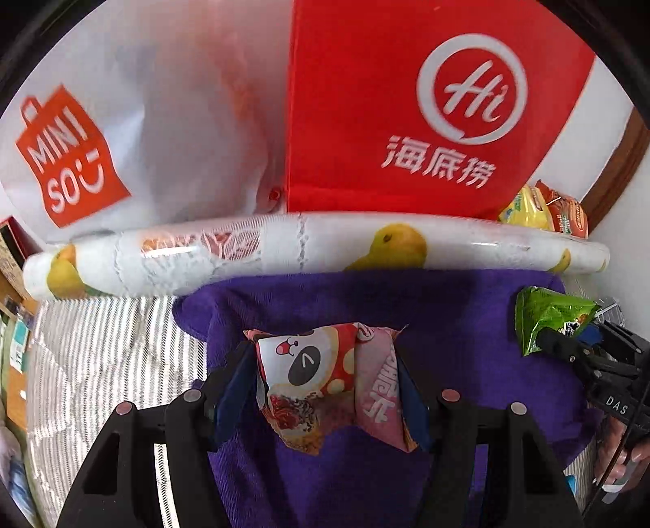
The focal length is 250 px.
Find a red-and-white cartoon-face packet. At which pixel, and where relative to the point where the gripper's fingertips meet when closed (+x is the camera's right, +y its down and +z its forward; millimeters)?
(302, 378), offset (-7, 2, -40)

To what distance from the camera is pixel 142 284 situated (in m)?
0.135

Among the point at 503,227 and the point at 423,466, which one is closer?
the point at 423,466

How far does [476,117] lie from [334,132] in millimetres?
98

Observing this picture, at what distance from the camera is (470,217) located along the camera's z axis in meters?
0.200

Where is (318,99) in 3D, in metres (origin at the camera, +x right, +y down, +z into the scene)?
(-0.001, -0.102, 0.112)

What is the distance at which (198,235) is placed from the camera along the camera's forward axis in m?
0.131

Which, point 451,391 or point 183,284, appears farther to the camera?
point 183,284

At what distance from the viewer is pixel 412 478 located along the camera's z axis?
0.397 ft

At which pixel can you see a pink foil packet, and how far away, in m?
[382, 390], 0.092 m

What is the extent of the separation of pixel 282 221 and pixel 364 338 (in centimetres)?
8.1

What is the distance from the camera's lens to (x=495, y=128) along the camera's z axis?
4.64 inches

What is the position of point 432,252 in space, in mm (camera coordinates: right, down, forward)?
(74, -20, 153)

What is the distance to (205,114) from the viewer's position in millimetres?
105

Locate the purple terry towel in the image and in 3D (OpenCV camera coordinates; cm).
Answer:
(447,317), at (10.3, 2.9, 18.3)

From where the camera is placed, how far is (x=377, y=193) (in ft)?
0.589

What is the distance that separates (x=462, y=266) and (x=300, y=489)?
19.2cm

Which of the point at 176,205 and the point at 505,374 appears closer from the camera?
the point at 176,205

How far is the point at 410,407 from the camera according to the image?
7.6 cm

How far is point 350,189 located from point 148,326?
188 mm
